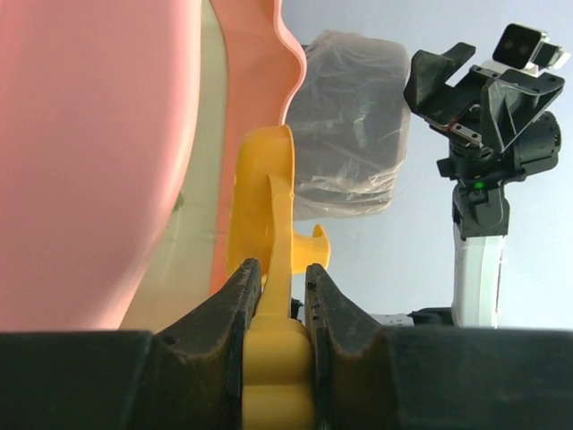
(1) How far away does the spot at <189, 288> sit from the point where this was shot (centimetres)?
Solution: 37.0 cm
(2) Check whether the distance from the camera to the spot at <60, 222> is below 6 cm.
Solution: no
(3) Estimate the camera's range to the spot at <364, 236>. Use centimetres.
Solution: 95.2 cm
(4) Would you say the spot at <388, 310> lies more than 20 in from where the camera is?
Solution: yes
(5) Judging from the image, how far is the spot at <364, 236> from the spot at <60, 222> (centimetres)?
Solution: 86.9 cm
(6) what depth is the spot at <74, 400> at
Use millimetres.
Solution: 30 mm
